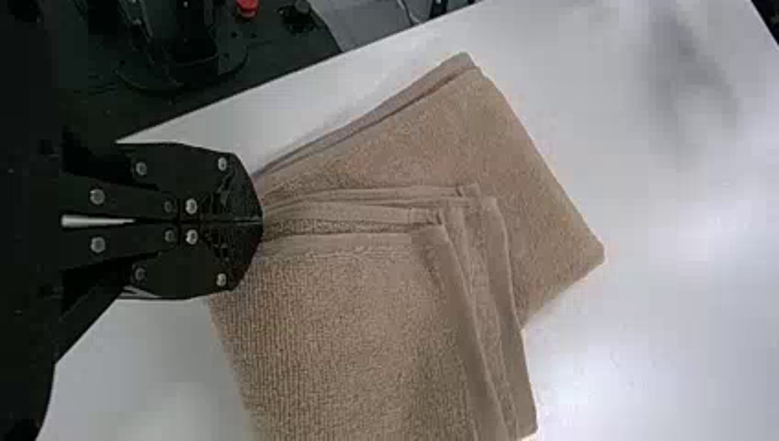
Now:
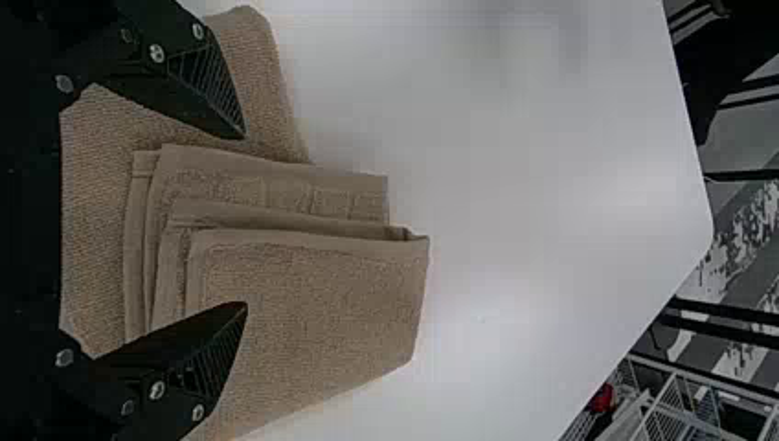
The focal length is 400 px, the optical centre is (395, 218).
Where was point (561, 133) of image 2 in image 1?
[742, 173]
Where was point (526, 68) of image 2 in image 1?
[700, 123]
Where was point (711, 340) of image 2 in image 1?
out of view
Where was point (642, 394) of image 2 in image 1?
out of view
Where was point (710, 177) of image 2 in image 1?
out of view
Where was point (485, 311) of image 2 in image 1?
[740, 351]
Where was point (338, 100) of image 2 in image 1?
[588, 175]
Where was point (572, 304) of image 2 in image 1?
out of view
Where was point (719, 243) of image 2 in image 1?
out of view
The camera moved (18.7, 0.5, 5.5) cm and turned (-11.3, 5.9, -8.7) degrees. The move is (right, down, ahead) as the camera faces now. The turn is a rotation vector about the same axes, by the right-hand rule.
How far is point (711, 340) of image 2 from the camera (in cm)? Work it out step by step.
Same point in image 1: out of view, so can't triangulate
Depth ≈ 242.8 cm
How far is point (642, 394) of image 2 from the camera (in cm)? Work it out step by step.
Same point in image 1: out of view, so can't triangulate
Depth ≈ 170.3 cm
